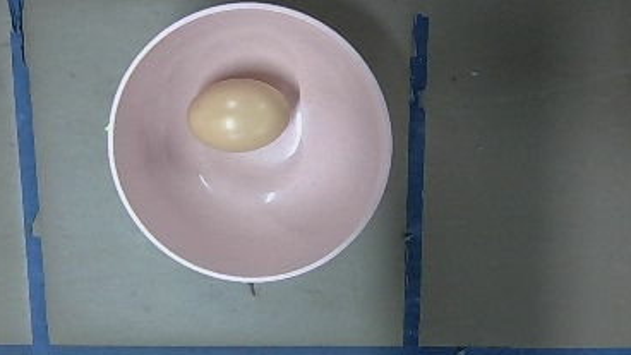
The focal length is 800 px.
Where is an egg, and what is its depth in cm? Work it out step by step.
Pixel: (237, 115)
Endpoints: (189, 114), (290, 114)
Size in the image = 290 − 189 = 101 px
True size ≈ 5.7 cm
Depth = focal length × true size / size in the image = 800 × 5.7 / 101 = 45.1 cm
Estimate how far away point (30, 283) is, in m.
0.508
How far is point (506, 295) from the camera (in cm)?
50.6
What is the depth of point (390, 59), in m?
0.475
